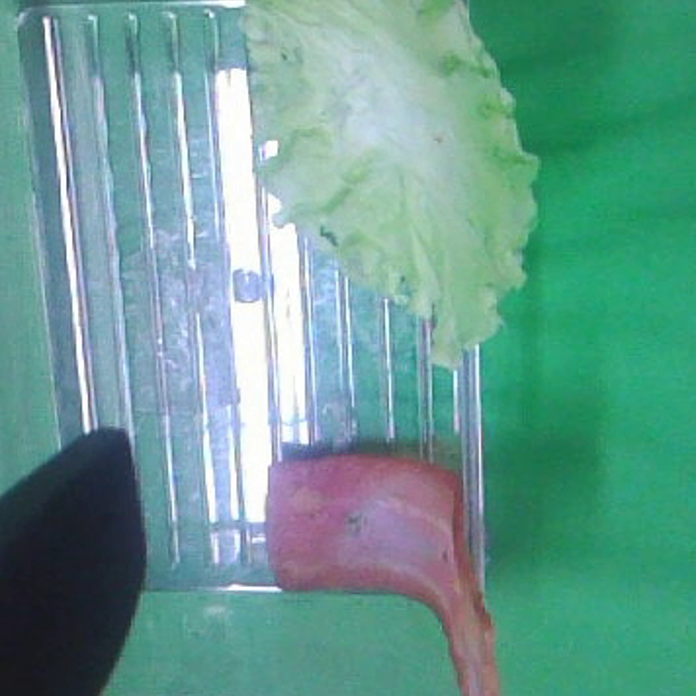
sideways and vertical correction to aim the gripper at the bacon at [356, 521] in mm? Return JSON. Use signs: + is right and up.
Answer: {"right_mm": -21, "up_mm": -106}
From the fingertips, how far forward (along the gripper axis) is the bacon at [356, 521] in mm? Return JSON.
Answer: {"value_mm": 132}
